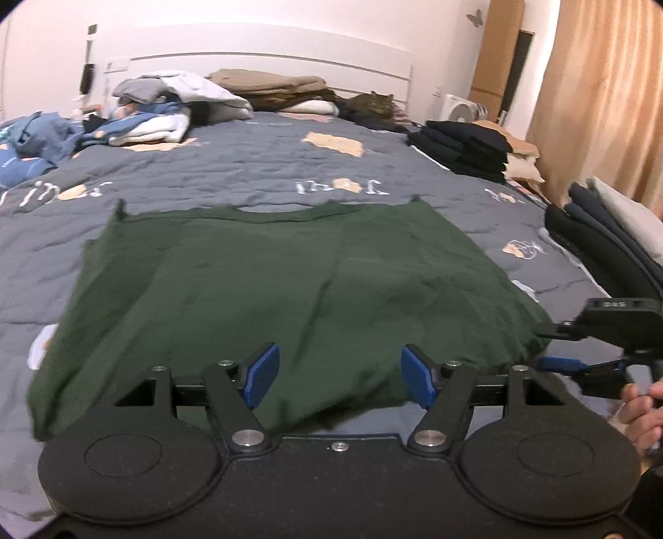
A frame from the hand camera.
<question>Depth to the grey quilt at 232,166, please. Measure in cm. Roughly is fine. Number only.</question>
<answer>60</answer>
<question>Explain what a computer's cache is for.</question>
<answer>A cache keeps recently or frequently used data close at hand so the computer can get to it faster.</answer>
<question>Estimate the distance from the camera to the cat at 375,104. Measure in cm. Roughly is fine. Number only.</question>
<answer>136</answer>
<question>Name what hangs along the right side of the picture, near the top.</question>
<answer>It is a tan or peach-coloured curtain.</answer>
<question>How far back from the lens is the dark green T-shirt at 290,290 (cm)? Roughly is fine. Number only.</question>
<answer>27</answer>
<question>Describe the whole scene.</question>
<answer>A dark green piece of clothing is laid out on a bed with a grey patterned cover, and piles of clothes sit around the edges of the bed. A cat rests among the clothes near the white headboard. Black gripper parts with blue tips are in the foreground, and part of a person's hand shows at the right edge.</answer>
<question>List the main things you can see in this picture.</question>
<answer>There is a bed with a patterned cover, a spread-out garment, several piles of clothes, a cat, a curtain, and black grippers with blue tips.</answer>
